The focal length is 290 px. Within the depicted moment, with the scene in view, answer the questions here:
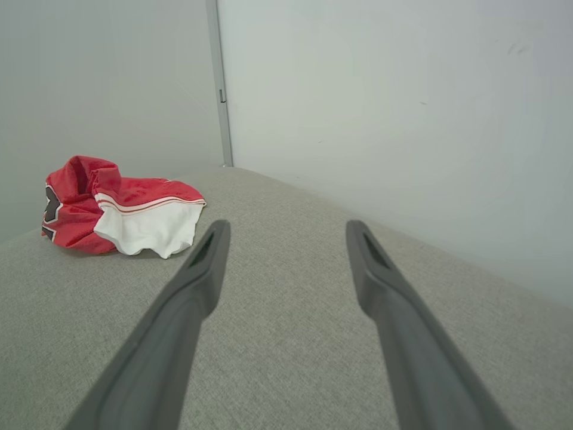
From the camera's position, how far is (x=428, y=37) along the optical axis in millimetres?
447

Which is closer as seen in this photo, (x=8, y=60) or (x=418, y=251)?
(x=418, y=251)

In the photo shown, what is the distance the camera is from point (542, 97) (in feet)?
1.245

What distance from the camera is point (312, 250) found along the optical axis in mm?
377

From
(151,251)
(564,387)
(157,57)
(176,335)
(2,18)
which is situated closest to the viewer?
(176,335)

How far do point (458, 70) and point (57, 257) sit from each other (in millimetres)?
622

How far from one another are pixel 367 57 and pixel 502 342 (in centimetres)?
48.1

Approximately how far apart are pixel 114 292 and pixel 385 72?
1.749 ft

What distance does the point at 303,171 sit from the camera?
2.393ft

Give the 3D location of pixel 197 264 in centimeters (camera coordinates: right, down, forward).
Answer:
(-2.6, 1.4, 8.5)

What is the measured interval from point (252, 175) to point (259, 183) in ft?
0.175

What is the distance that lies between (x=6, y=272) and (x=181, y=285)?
41.7 centimetres

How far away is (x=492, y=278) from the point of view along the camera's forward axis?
36.3 centimetres

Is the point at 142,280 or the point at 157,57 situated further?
the point at 157,57

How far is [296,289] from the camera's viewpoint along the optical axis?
0.315m

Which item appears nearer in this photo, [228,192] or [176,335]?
[176,335]

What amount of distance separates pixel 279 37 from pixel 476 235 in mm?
566

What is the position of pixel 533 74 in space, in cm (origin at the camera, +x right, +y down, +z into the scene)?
(33.2, -18.8, 37.8)

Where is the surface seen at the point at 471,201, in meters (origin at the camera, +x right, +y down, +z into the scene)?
(0.309, -0.023, 0.486)

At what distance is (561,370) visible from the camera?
0.246 metres

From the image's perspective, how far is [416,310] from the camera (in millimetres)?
70

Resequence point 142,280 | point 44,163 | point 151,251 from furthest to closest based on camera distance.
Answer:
1. point 44,163
2. point 151,251
3. point 142,280

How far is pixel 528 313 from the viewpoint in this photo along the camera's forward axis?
0.306 m
